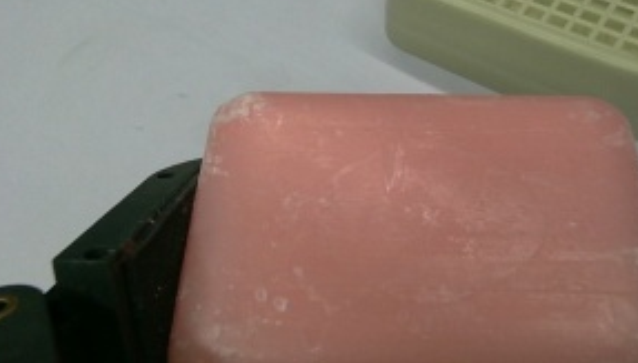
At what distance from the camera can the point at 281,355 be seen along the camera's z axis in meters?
0.066

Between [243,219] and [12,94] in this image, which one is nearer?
[243,219]

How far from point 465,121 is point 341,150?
2.2cm

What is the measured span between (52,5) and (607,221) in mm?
292

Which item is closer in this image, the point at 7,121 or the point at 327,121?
the point at 327,121

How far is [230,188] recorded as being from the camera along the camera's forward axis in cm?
7.9

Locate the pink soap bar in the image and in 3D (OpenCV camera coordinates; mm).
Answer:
(425, 246), at (16, 10, 70)

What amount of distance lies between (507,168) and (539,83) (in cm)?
11.2

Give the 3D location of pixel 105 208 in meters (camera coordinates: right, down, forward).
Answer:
(-0.080, 0.010, 0.193)

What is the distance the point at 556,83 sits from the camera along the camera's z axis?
16.3 centimetres

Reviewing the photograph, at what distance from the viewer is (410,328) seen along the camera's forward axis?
0.065 meters

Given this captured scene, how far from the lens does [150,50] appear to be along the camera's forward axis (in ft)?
0.778

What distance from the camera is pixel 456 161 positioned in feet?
0.251

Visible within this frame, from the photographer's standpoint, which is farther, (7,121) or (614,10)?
(7,121)

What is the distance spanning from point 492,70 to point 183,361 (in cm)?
15.5

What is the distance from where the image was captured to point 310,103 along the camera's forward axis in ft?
0.281

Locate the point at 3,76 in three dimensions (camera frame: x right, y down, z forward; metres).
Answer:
(-0.149, -0.050, 0.245)

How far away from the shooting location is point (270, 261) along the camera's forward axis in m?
0.072
